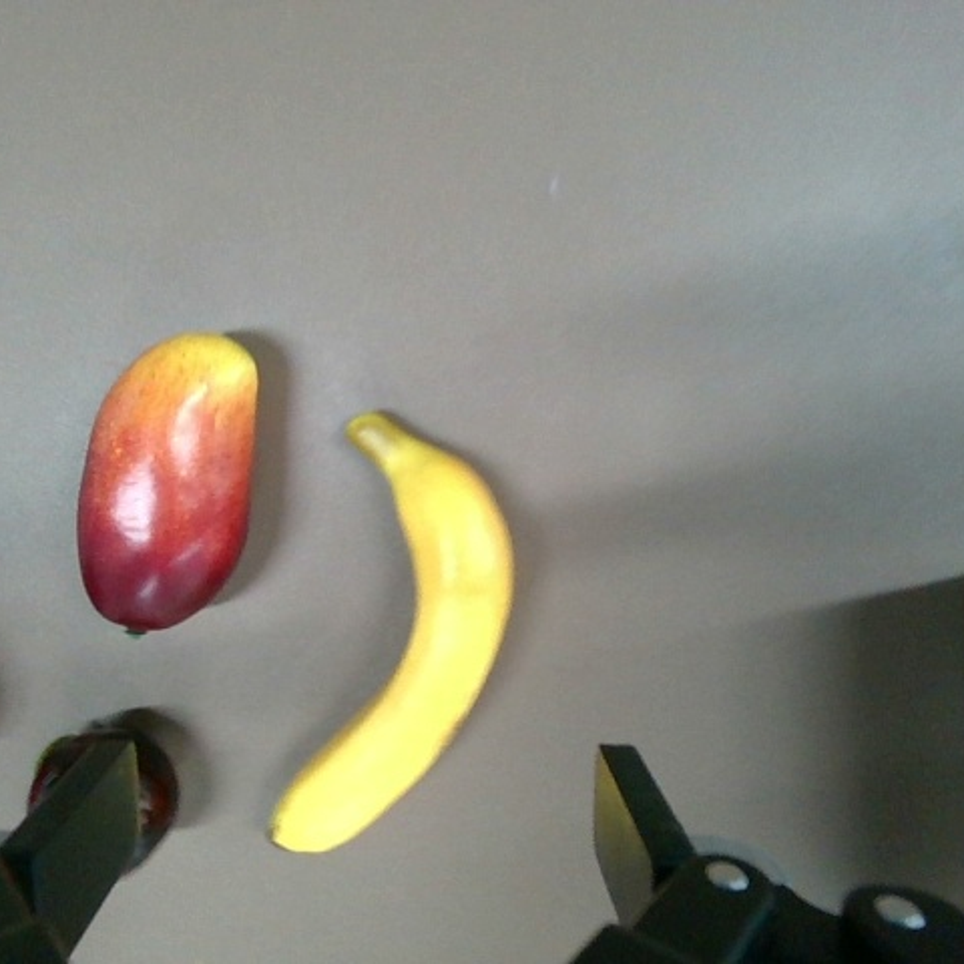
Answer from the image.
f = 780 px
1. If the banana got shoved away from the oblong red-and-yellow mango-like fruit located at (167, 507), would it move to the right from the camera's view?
yes
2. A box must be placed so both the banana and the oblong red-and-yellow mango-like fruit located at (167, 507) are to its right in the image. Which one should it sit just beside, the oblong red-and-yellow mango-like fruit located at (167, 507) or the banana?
the oblong red-and-yellow mango-like fruit
